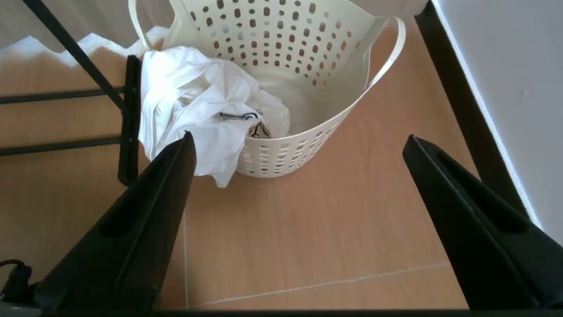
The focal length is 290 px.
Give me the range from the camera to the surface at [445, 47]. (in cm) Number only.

88.8

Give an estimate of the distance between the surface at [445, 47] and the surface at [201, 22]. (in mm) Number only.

750

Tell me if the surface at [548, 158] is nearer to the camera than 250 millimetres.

No

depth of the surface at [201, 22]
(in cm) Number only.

61.1

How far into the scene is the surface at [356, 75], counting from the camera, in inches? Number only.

22.6

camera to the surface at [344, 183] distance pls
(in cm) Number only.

76.2

